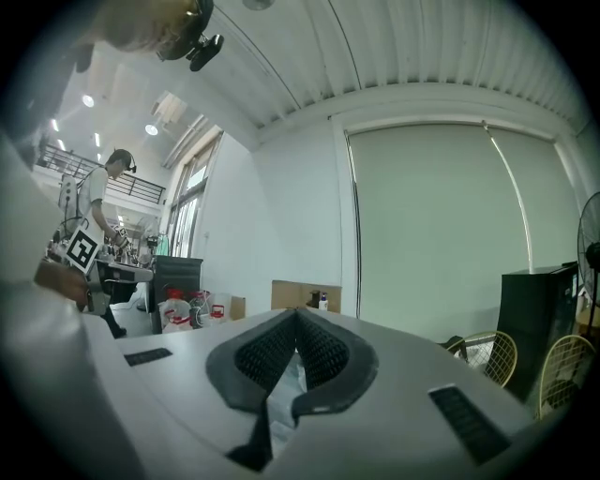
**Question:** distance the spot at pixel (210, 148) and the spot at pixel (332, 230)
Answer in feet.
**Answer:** 15.0

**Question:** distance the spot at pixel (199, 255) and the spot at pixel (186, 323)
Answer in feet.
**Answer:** 4.7

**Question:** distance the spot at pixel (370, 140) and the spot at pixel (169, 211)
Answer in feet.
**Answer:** 19.7

